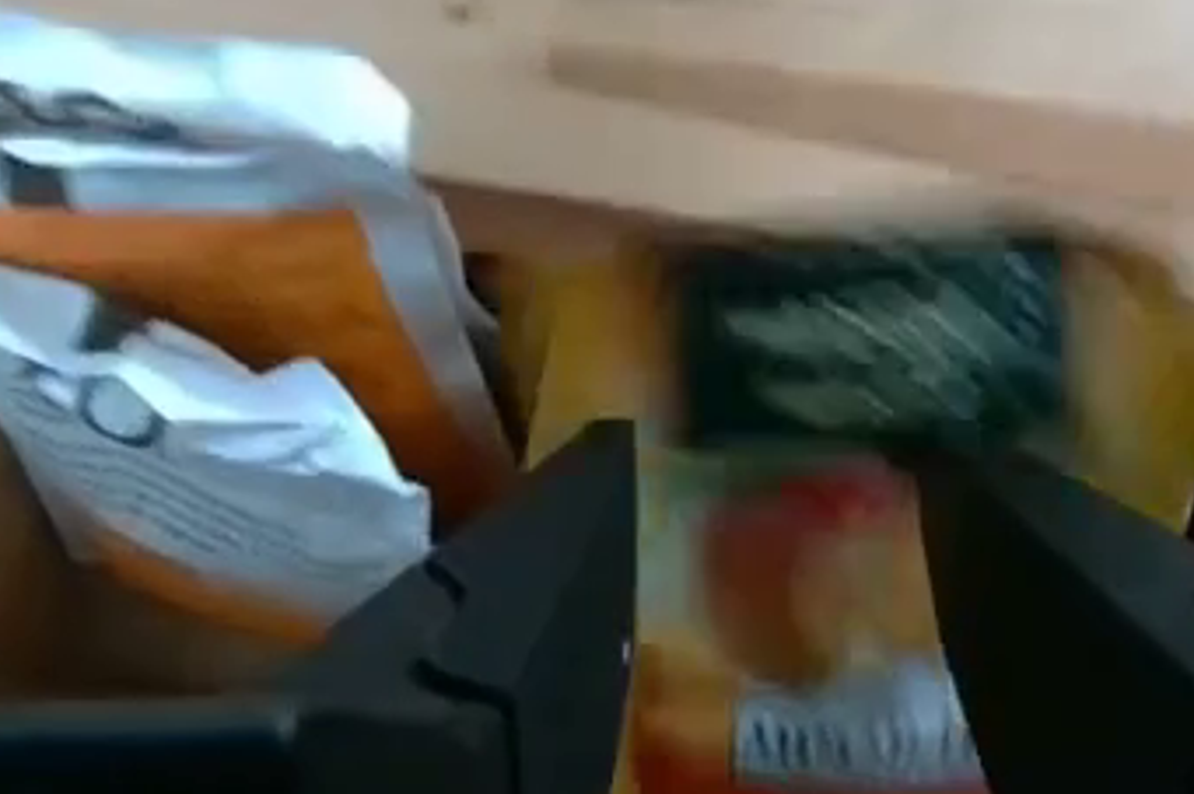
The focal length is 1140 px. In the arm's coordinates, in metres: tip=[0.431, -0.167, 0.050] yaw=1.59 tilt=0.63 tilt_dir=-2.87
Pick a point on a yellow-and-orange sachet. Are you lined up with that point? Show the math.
Yellow-and-orange sachet: pixel (863, 508)
Going straight down, the gripper lands at: (792, 464)
Error right in the picture ≈ 0.007 m
Error up in the picture ≈ -0.004 m
Picture right, in the arm's axes = (cos(yaw), sin(yaw)) = (cos(1.59), sin(1.59)) = (-0.019, 1.000)
Picture up, in the arm's axes = (-sin(yaw), cos(yaw)) = (-1.000, -0.019)
Move = error right · picture right + error up · picture up = 0.007 · (-0.019, 1.000) + (-0.004) · (-1.000, -0.019) = (0.004, 0.007) m
Goal = tip + move = (0.431, -0.167) + (0.004, 0.007) = (0.435, -0.160) m
Distance to move = √(0.004² + 0.007²) = 0.008 m
Lined up (within 0.02 m)? 0.008 < 0.02, so yes
